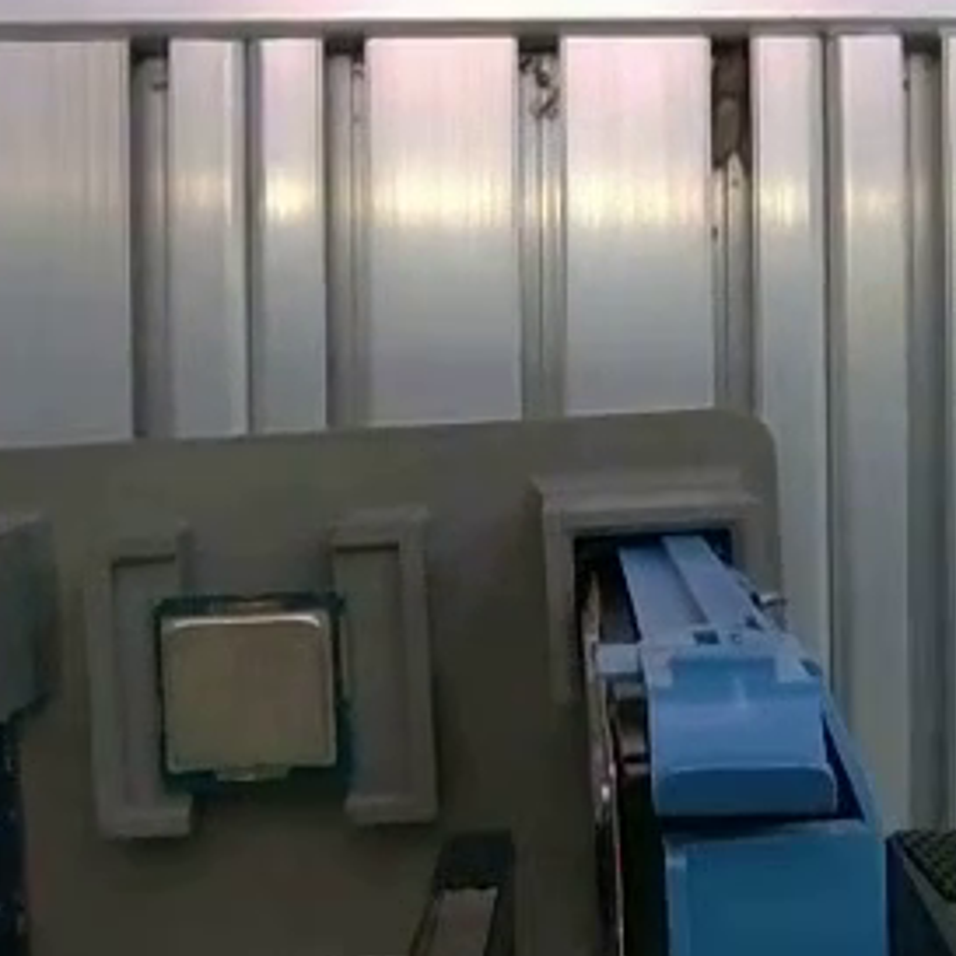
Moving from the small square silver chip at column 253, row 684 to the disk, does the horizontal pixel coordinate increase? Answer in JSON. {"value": "yes"}
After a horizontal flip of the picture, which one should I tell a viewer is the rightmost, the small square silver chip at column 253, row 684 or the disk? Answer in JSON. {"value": "the small square silver chip"}
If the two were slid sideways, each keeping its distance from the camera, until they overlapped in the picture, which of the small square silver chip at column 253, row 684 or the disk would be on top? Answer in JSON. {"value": "the disk"}
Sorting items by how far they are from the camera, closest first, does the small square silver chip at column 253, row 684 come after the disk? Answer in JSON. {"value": "yes"}
